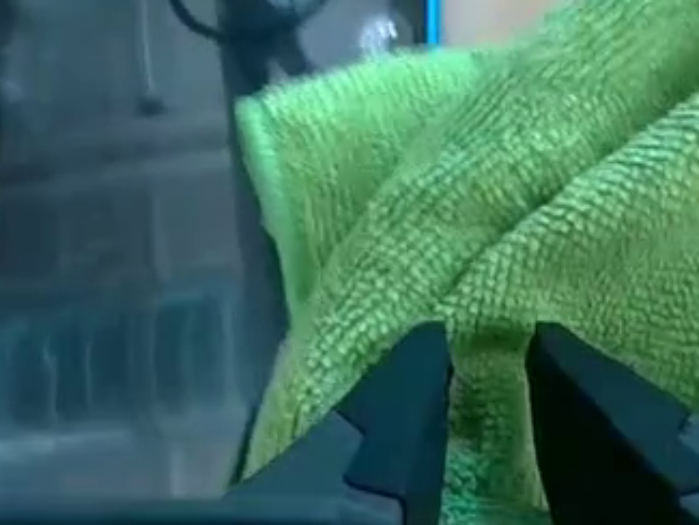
From this vantage point, how far off is the cloth located at [616, 177]?
About 9.4 centimeters
Quick one: point [678, 338] or point [168, 183], which is farther out from the camera?
Point [168, 183]
What's the range from the camera to point [491, 13]?
About 15.8 centimeters
What's the distance from my viewpoint to point [598, 151]?
About 10.0 centimeters
What is the depth value of point [153, 242]?
About 16.5 centimeters
What is the distance between the camera and point [682, 235]?
About 9.6 centimeters
